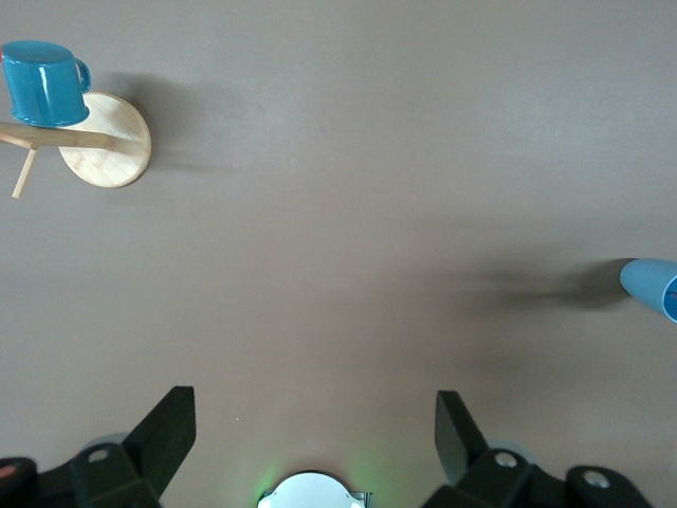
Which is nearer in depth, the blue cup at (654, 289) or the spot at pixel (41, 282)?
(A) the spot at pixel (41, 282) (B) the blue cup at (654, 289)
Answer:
(B) the blue cup at (654, 289)
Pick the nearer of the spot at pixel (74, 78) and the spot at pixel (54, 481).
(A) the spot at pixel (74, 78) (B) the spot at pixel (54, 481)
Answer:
(B) the spot at pixel (54, 481)
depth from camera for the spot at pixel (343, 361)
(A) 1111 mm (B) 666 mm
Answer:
(B) 666 mm
